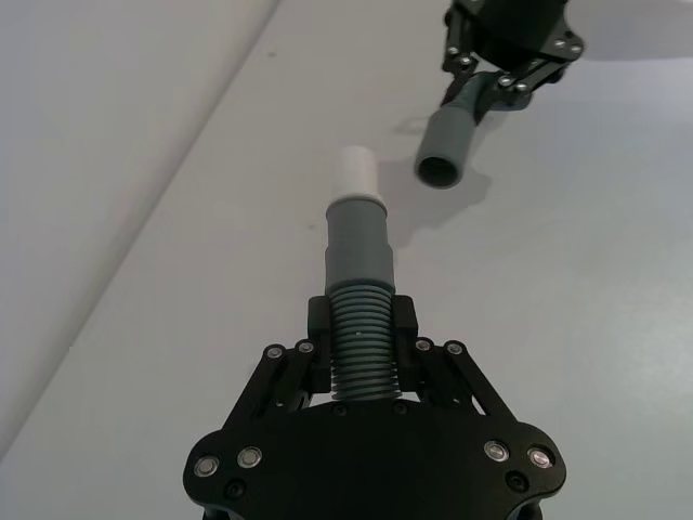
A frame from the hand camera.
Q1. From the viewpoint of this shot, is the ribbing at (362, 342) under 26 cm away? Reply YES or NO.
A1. YES

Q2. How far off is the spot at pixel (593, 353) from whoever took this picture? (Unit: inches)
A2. Its depth is about 10.3 in.

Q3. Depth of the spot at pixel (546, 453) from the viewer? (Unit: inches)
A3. The depth is 4.1 in.

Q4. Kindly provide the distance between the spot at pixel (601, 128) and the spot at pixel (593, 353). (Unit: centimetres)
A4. It's about 20.7 cm.

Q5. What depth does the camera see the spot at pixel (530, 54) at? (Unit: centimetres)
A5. Looks like 25.6 cm.

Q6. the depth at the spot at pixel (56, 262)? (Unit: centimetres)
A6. It's roughly 30.8 cm from the lens.

